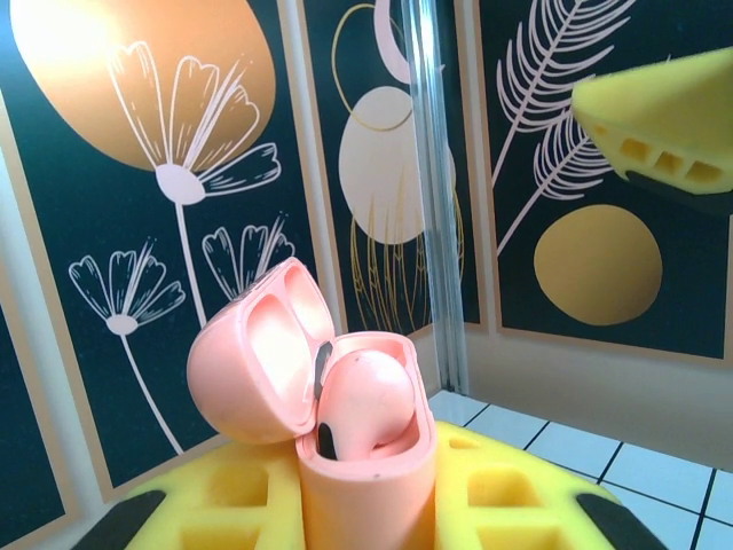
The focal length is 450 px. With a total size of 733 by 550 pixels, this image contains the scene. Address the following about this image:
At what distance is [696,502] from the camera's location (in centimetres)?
49.5

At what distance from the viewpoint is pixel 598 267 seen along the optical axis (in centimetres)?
65.4

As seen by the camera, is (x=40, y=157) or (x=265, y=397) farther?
(x=40, y=157)

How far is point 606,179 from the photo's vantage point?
61.8 centimetres

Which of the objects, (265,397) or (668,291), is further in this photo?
(668,291)

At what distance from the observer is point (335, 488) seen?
6.1 cm

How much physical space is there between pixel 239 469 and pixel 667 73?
196mm

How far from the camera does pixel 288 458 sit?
0.071 m

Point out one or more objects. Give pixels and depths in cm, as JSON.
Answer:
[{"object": "case", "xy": [369, 481], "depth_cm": 5.9}]

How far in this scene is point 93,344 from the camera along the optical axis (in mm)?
444

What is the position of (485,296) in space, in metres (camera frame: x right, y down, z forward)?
(0.213, 0.033, 0.800)

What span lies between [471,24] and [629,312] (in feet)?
1.613

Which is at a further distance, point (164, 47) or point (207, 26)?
point (207, 26)

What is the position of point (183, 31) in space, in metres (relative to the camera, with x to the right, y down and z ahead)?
(-0.196, -0.267, 0.486)

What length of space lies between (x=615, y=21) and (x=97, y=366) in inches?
28.49

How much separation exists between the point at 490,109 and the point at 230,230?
0.445 metres

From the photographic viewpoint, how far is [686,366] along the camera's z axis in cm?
60.3

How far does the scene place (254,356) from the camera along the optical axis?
0.063 m
